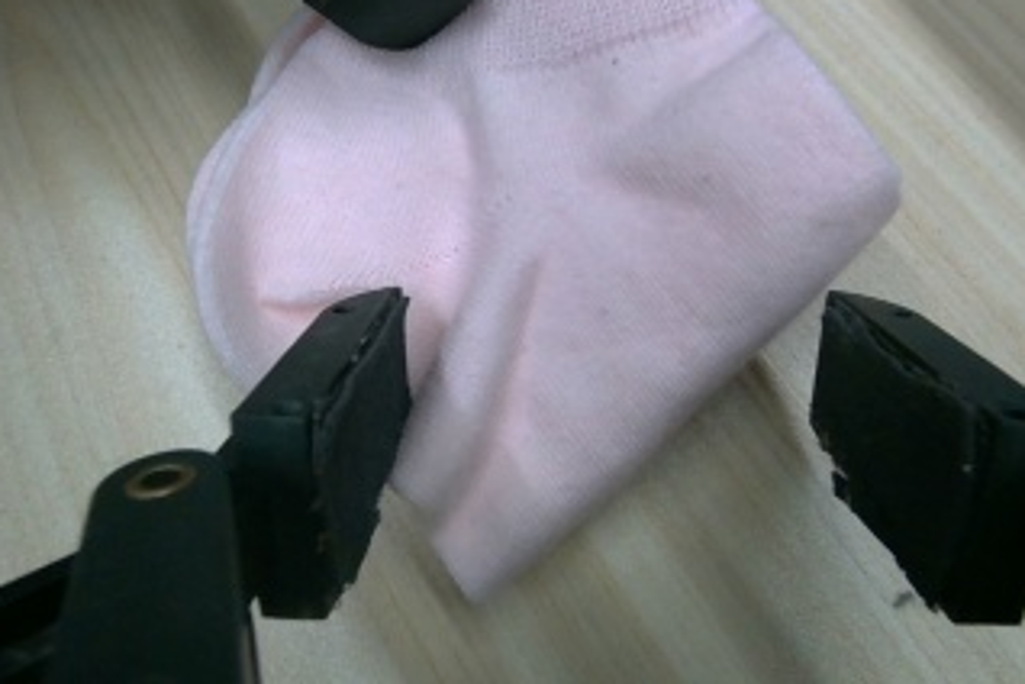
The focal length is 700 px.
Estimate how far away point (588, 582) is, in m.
0.105
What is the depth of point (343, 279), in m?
0.092
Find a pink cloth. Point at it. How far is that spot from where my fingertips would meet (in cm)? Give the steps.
Where the fingertips would meet: pixel (605, 337), depth ≈ 11.2 cm
Pink cloth: pixel (601, 169), depth ≈ 10.0 cm
Forward = object depth - fingertip depth = 10.0 - 11.2 = -1.2 cm
Right of the fingertips ≈ -0.2 cm
Down from the fingertips ≈ -2.5 cm
Total distance = √(forward² + right² + down²) = √((-1.2)² + (-0.2)² + (-2.5)²) = 2.8 cm
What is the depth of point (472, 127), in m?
0.106
